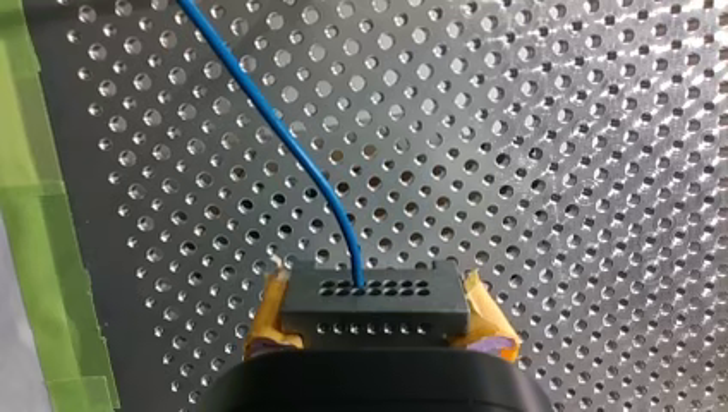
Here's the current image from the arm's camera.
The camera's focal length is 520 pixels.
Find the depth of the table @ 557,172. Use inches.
12.7in
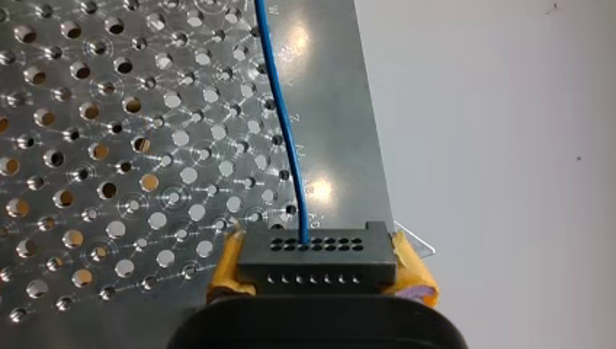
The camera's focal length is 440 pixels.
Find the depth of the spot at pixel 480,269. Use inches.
39.1in
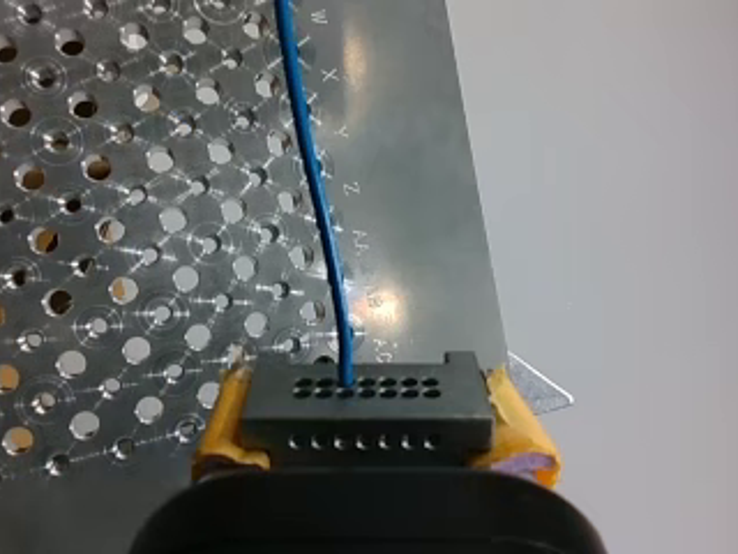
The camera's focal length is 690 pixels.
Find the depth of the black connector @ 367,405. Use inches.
4.4in
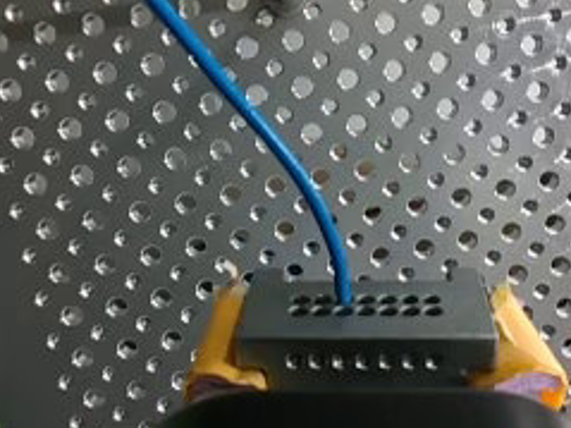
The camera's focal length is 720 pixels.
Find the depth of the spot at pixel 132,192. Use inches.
12.6in
